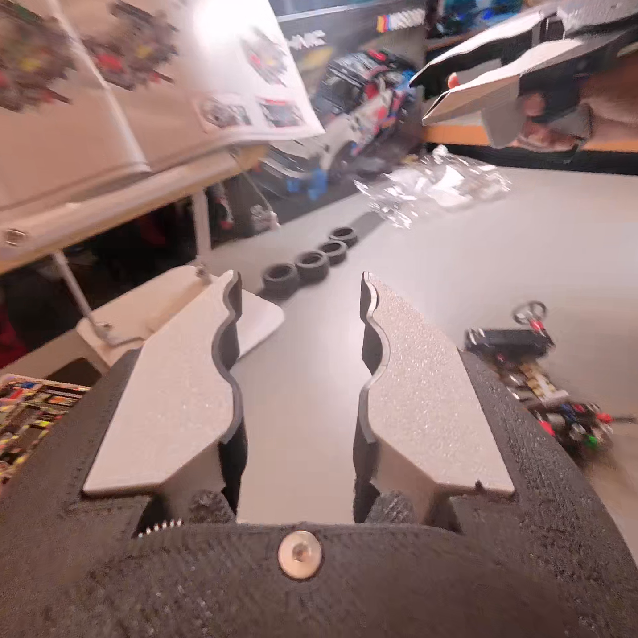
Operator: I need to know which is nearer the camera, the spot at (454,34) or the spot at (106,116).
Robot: spot at (106,116)
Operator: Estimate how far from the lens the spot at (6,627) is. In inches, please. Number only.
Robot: 1.8
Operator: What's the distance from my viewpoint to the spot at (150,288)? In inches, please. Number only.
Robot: 18.4
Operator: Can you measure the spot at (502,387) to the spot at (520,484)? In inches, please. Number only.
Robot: 1.0
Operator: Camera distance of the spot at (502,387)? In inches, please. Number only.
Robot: 3.3
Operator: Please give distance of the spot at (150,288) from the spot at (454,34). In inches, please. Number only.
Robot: 148.9
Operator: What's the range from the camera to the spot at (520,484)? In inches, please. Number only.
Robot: 2.6
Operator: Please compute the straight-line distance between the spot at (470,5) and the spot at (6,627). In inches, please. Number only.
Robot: 189.5
